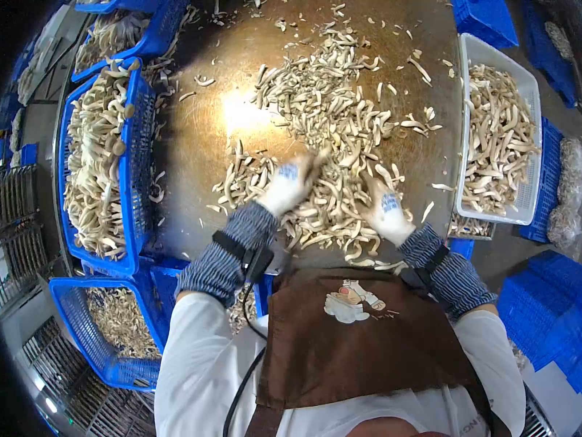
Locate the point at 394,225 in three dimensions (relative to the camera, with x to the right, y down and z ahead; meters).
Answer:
(0.204, 0.014, 0.410)

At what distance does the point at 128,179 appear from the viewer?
1.433 ft

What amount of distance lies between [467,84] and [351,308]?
65.8cm

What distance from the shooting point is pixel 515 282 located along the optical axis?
3.685ft

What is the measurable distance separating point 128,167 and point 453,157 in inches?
33.40

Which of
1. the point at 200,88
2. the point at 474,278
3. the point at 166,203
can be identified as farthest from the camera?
the point at 166,203

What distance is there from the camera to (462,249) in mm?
1097

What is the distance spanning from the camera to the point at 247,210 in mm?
424

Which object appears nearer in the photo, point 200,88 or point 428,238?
point 428,238

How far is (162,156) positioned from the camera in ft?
1.86

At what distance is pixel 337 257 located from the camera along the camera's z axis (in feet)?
1.87

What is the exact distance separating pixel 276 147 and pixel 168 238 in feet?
1.43

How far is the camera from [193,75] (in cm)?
49.8

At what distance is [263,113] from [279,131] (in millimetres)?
62

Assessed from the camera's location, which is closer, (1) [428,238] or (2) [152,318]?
(1) [428,238]

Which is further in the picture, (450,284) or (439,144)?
(439,144)

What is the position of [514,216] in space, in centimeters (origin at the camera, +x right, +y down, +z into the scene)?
(77.3, -0.7, 48.2)

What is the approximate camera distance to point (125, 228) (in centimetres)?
44.4

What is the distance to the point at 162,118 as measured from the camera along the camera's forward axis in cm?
53.8

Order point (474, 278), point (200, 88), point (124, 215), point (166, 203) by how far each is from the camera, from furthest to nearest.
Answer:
point (166, 203)
point (200, 88)
point (124, 215)
point (474, 278)

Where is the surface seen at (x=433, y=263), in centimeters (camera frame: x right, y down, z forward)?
(27.1, 8.8, 35.9)

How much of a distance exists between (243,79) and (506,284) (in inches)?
89.05

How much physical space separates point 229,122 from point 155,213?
35.7cm
